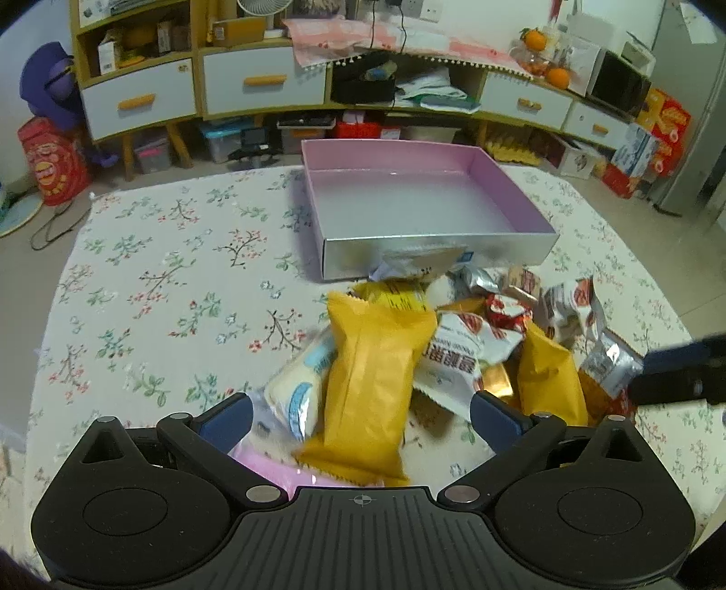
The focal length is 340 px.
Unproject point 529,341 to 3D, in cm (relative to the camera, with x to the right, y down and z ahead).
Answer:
(11.7, 2.0, 21.9)

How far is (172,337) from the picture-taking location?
24.3cm

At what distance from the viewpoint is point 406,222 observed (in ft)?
1.18

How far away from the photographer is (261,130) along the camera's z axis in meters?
0.85

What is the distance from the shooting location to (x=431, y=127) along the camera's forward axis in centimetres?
106.0

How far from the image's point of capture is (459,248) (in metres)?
0.23

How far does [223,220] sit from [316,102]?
771 mm

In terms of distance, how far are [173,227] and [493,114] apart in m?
1.18

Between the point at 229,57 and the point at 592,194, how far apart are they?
1549 millimetres

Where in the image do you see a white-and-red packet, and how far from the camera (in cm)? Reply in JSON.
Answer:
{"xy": [458, 358], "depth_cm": 20.4}

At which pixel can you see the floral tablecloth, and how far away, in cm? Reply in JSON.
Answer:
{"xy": [172, 272], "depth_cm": 28.3}

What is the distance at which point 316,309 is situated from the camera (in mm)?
276

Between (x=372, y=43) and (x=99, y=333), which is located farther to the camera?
(x=372, y=43)

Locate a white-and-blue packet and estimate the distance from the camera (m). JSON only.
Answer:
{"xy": [295, 390], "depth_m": 0.203}

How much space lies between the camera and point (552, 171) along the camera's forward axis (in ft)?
4.17

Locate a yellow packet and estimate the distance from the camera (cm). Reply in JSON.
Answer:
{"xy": [374, 376], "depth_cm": 19.1}

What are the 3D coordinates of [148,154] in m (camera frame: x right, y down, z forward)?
(-0.708, -0.521, 0.857)

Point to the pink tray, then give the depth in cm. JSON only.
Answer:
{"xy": [517, 191], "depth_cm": 36.3}

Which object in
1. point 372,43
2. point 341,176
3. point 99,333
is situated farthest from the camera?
point 372,43

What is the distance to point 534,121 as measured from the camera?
1075 millimetres

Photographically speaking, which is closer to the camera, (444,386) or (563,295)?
(444,386)

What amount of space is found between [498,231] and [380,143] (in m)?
0.18
